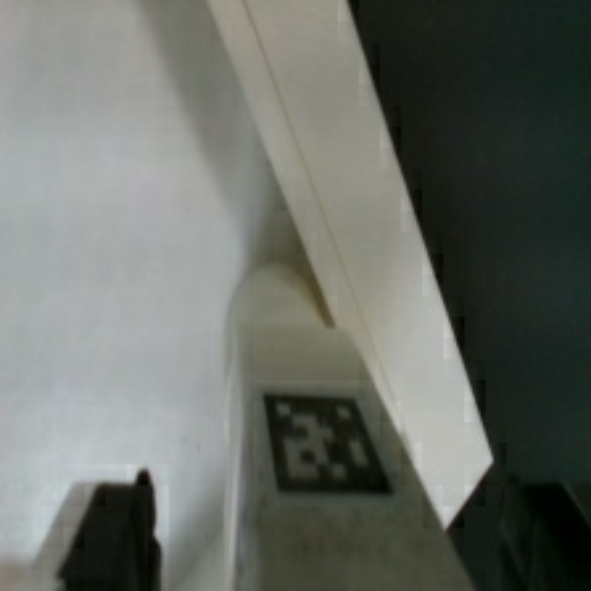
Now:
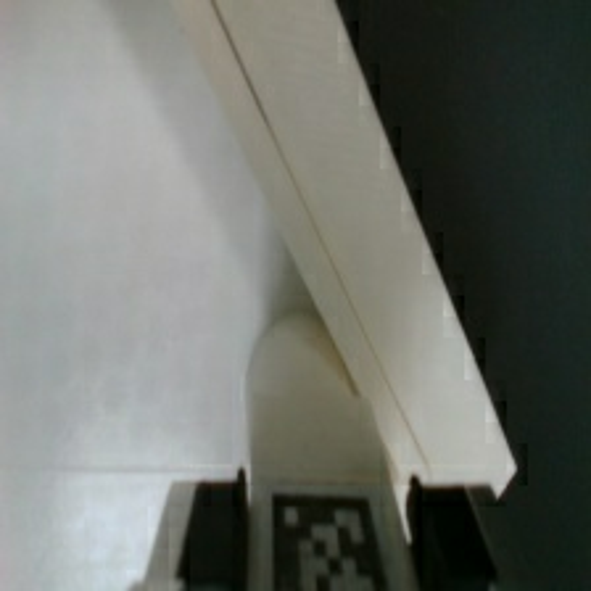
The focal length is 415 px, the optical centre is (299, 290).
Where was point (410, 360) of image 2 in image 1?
[396, 326]
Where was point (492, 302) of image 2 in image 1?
[470, 302]
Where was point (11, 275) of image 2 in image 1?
[5, 201]
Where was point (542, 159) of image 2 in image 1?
[519, 172]
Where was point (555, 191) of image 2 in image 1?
[531, 204]
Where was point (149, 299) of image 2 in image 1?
[142, 247]
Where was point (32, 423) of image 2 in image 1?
[15, 358]
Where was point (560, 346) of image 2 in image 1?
[533, 357]
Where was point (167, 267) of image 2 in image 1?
[162, 217]
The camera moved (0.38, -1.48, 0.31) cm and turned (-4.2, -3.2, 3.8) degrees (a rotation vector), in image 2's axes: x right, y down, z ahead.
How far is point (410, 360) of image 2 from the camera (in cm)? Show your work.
Same point in image 1: (396, 326)
Lens distortion: small, but non-square pixels can throw off triangulation
Estimated depth ≈ 10.9 cm
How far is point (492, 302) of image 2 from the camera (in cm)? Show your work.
Same point in image 1: (470, 302)
Lens distortion: small
Corrected for the turn = (470, 302) rotated by (4.2, 3.2, -3.8) degrees = (497, 259)
Disparity in y = 259 - 302 = -43 px
Pixels from centre = 259 - 290 = -31 px
Depth = (focal length · move down - pixels from centre · move ahead) / disparity = (415 · (-1.48) - (-31) · 0.31) / (-43) = (-614.2 - (-9.61)) / (-43) = -604.59 / (-43) = 14.1 cm
